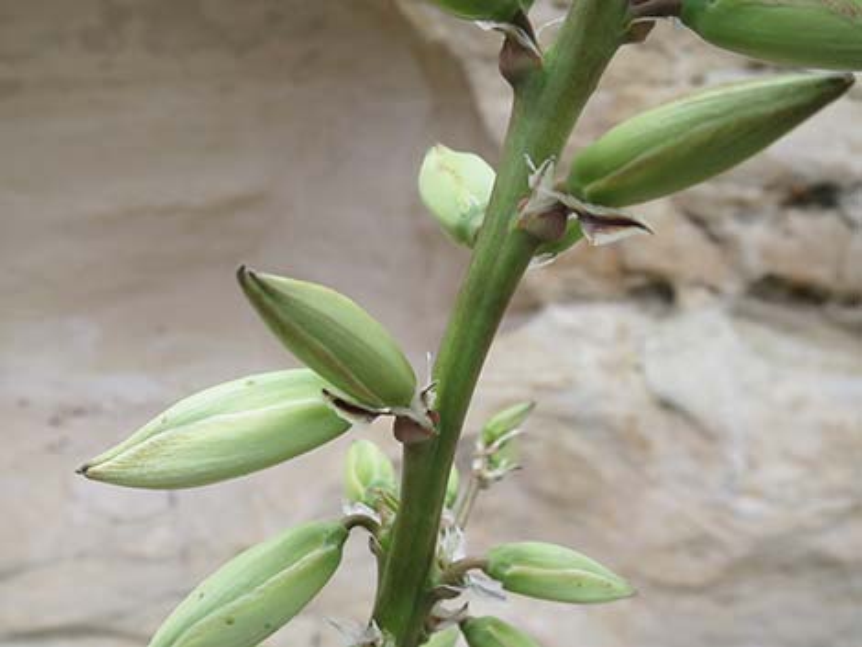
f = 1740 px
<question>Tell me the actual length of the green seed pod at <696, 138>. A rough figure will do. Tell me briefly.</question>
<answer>Roughly 0.05 m at its longest.</answer>
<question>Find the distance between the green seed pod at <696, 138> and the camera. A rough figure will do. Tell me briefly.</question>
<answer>About 0.28 m.</answer>
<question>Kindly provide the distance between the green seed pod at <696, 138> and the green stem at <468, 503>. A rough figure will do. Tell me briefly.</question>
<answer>Approximately 0.13 m.</answer>
